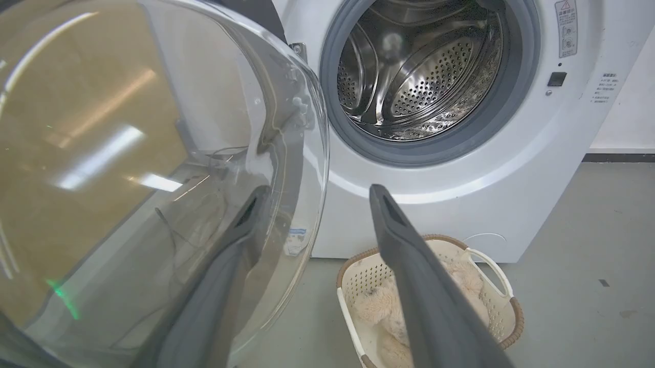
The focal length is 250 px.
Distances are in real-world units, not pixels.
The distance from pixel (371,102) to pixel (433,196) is 39.1 centimetres.
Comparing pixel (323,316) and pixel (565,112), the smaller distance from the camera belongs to pixel (565,112).
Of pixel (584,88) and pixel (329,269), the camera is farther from pixel (329,269).
